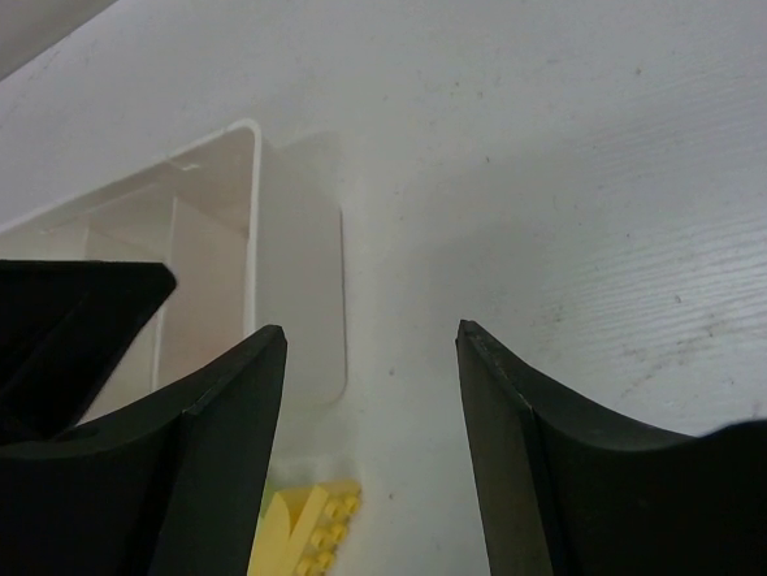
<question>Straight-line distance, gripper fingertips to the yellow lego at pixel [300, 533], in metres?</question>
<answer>0.152</answer>
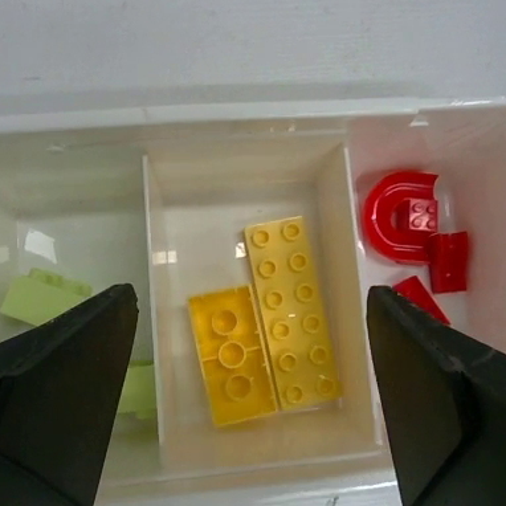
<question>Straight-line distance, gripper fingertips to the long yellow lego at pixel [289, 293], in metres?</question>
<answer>0.116</answer>
